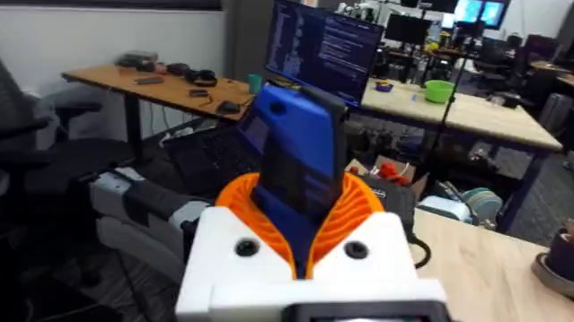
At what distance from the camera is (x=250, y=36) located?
10.404 feet

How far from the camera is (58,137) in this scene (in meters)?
1.853

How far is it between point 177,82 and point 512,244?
1890 millimetres

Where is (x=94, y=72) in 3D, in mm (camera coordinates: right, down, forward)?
(-1195, -555, 2045)

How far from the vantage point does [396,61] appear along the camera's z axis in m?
4.499

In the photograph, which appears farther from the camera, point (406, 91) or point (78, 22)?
point (406, 91)

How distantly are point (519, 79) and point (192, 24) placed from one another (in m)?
5.091

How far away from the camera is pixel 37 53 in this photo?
1907mm

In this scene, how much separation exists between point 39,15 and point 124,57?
0.512m

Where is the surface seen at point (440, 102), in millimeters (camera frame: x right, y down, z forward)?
(1110, -423, 2355)

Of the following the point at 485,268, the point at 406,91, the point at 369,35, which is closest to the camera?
the point at 485,268

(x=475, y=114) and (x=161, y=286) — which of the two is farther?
(x=475, y=114)

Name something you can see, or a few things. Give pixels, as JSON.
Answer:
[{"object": "screwdriver", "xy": [300, 156]}]

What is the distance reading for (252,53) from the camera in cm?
322.2

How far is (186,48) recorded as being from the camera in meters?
2.951

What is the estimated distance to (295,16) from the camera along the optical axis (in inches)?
62.30

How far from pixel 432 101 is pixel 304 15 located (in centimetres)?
130.6

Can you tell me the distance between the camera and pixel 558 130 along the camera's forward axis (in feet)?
13.841
